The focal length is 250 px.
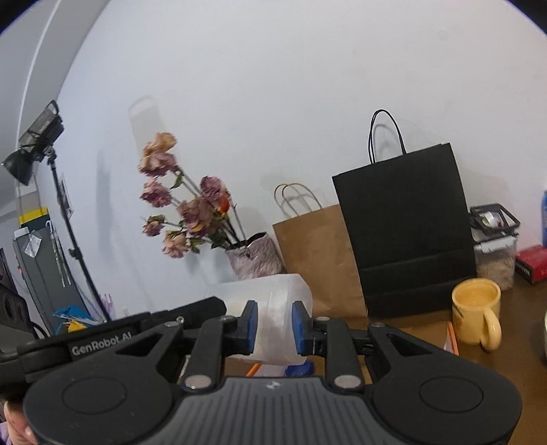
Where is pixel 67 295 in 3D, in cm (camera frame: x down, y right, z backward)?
(51.6, -220.3, -200.7)

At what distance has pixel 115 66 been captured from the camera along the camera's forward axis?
0.79 m

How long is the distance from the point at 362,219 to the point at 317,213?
0.12 m

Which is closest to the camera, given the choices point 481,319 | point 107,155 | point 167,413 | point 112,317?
point 167,413

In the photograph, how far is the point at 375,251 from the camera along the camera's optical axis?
48.6cm

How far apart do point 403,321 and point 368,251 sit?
17.2 centimetres

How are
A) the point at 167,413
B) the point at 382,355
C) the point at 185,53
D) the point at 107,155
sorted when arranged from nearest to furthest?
1. the point at 167,413
2. the point at 382,355
3. the point at 185,53
4. the point at 107,155

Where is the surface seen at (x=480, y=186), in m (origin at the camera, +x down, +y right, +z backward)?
(-0.133, 0.455, -0.415)

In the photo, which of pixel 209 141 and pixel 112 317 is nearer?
pixel 209 141

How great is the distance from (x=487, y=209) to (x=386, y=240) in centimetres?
24.4

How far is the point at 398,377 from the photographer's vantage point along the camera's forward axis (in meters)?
0.06

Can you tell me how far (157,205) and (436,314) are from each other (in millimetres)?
746

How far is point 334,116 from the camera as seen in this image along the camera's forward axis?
523 mm

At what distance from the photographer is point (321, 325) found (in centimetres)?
10.0

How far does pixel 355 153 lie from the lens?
1.749ft

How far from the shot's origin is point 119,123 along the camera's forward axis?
885 mm

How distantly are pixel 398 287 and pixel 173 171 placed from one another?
512 mm

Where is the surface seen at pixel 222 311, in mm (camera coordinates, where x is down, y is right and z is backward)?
(37, -31, -143)

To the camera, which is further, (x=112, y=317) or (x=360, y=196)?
(x=112, y=317)

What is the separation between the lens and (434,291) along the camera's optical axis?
440 mm

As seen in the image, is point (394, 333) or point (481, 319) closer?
point (394, 333)

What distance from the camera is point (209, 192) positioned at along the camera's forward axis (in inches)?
20.64

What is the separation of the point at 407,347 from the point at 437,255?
17.18 inches
